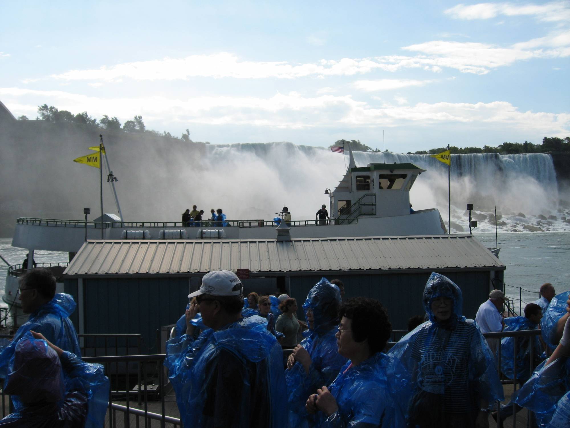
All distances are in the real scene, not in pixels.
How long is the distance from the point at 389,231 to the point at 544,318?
20.6 metres

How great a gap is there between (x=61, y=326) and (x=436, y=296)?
2778 millimetres

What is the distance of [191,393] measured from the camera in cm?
290

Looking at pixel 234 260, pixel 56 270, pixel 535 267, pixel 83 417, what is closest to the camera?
pixel 83 417

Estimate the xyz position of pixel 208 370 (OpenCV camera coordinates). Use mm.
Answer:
(-437, 888, 2830)

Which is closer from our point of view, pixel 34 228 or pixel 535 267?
pixel 34 228

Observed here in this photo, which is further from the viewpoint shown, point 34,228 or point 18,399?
point 34,228

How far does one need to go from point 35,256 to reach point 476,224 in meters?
47.6

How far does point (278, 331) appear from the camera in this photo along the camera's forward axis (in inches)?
249

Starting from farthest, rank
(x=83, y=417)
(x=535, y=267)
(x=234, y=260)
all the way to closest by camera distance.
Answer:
(x=535, y=267)
(x=234, y=260)
(x=83, y=417)

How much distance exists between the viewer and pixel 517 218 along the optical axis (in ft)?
230

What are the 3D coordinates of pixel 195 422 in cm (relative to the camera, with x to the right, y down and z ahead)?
(-52, 121, 289)

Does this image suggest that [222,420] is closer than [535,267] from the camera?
Yes

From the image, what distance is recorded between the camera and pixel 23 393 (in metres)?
3.04

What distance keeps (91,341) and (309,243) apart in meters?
5.84

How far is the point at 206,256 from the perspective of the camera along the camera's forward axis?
41.4 ft

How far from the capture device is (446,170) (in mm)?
70938

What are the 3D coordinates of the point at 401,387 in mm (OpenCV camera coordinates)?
(685, 1019, 2934)

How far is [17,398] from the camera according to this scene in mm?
3186

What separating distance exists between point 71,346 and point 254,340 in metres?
1.75

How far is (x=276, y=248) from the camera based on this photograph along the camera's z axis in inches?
512

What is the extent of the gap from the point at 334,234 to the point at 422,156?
161 ft

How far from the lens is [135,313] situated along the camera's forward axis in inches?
470
